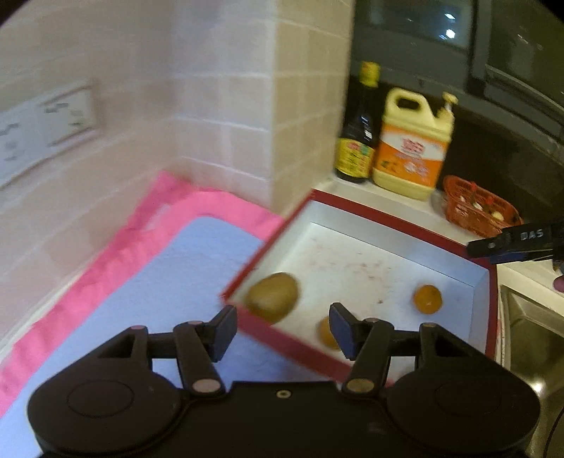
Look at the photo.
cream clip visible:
False
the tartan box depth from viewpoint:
No tartan box in this image
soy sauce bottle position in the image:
column 358, row 130
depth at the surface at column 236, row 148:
14.5 inches
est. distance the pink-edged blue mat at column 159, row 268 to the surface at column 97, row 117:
9.7 inches
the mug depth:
Not visible
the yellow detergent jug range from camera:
18.2 inches
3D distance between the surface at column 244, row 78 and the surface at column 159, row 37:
7.0 inches
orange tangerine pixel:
column 427, row 299
